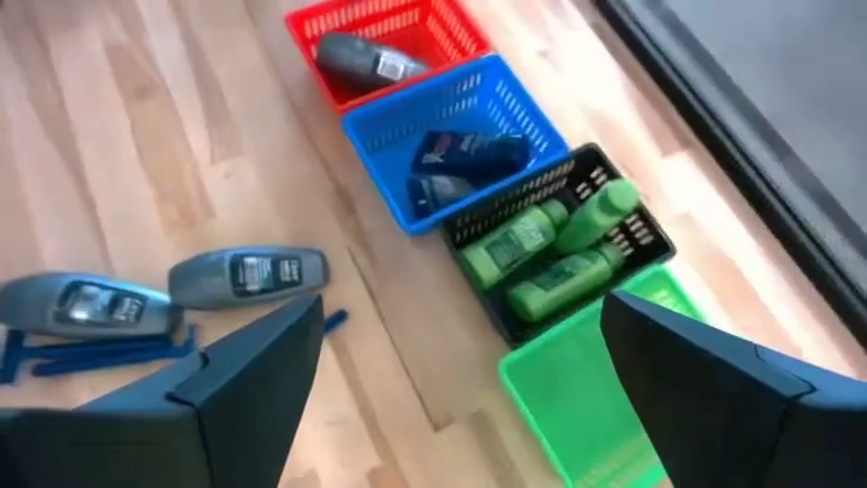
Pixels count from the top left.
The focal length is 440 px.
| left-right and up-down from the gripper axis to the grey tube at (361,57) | 0.075 m left; 0.073 m up. |
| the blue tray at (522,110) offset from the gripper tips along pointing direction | 0.305 m. |
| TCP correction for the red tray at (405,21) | 0.039 m left; 0.111 m up. |
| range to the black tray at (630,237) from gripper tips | 0.303 m. |
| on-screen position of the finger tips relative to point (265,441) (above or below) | Above. |
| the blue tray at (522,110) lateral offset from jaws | 0.067 m right. |
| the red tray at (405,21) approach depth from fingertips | 0.403 m. |
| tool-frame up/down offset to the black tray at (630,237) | 0.069 m down. |
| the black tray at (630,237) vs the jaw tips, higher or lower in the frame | Higher. |
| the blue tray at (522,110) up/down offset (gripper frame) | 0.029 m up. |
